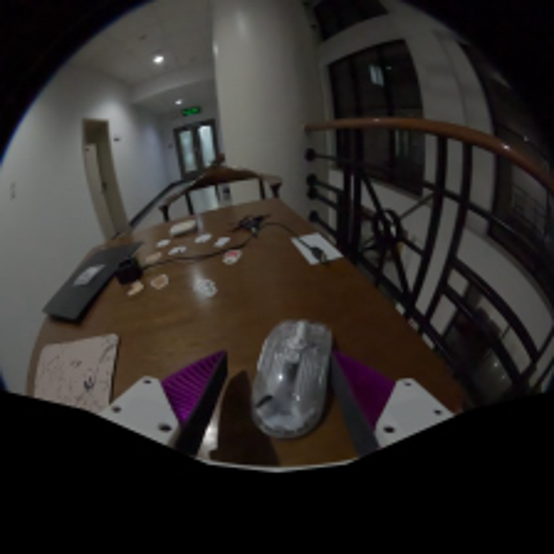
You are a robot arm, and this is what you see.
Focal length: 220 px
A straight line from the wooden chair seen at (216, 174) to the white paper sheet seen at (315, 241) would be 104.9 cm long.
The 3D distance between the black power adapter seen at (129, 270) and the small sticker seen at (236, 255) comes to 21.7 cm.
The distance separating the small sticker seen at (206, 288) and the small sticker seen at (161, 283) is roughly 9.6 cm.
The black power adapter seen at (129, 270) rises 3.0 cm from the table.
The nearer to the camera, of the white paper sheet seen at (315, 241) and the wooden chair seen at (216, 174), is the white paper sheet.
